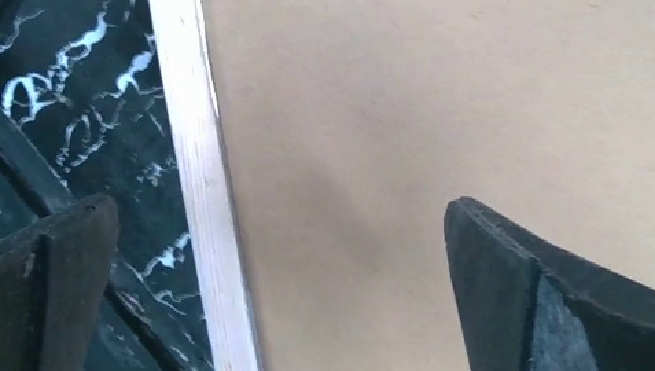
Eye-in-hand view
[request] I'd like the distance from the camera to the spot at pixel (67, 179). (in metres) Number only.
[reply] 0.361
[request] Is it the spot at pixel (110, 297) or the spot at pixel (26, 340) that's farther from the camera?
[reply] spot at pixel (110, 297)
[request] Work out whether the spot at pixel (62, 106) or the spot at pixel (608, 319) is the more distant one.
[reply] spot at pixel (62, 106)
